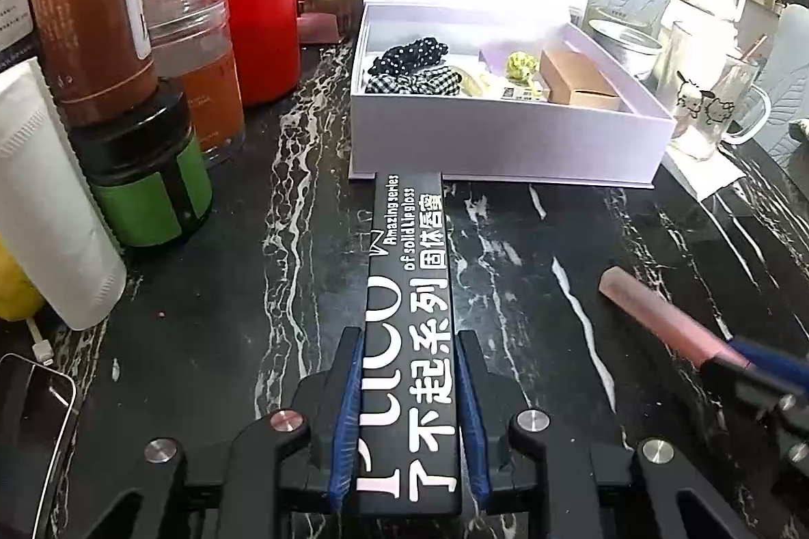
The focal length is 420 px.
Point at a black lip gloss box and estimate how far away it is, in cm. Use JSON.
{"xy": [408, 446], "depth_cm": 9.3}
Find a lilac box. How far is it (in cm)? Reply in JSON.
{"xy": [465, 138], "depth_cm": 24.5}
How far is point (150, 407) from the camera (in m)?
0.15
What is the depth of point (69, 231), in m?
0.15
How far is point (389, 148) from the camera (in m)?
0.25
